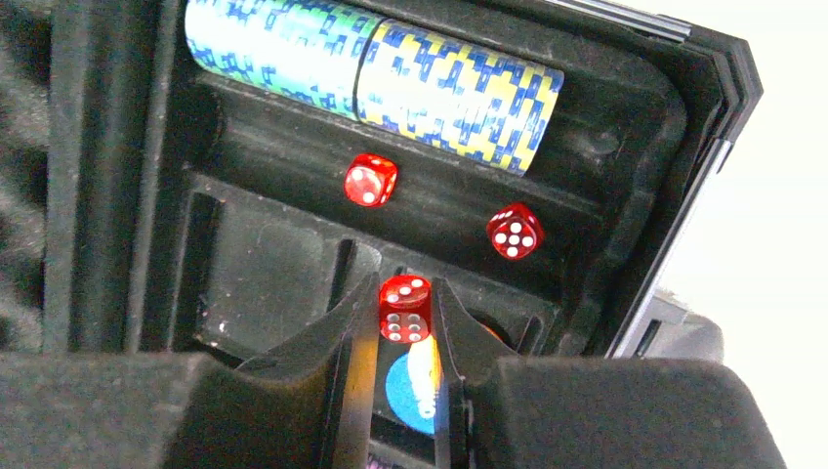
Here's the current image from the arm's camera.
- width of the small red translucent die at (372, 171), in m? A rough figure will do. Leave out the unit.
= 0.02
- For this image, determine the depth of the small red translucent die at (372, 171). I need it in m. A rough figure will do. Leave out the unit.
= 0.18
